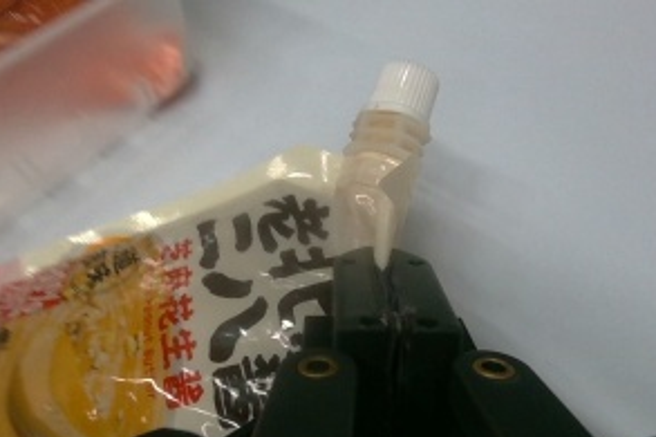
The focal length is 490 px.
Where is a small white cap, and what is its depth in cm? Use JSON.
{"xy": [406, 88], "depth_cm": 11.7}
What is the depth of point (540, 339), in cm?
12.9
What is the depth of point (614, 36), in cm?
18.7
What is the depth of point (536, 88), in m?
0.177
